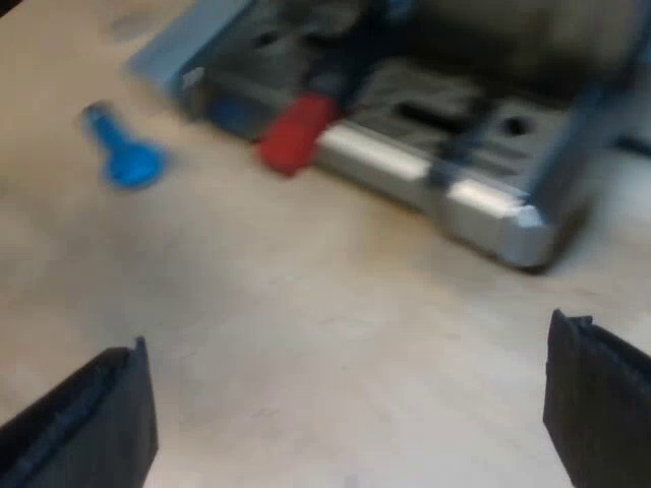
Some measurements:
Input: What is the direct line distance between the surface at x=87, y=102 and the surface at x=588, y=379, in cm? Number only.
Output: 60.6
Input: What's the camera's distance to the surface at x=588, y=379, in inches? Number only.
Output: 3.8
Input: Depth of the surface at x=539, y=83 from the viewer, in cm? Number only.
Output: 43.9
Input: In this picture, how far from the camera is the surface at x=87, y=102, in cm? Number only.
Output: 60.8
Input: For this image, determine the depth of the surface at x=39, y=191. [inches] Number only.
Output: 21.7
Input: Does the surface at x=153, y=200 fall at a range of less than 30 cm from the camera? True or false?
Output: false
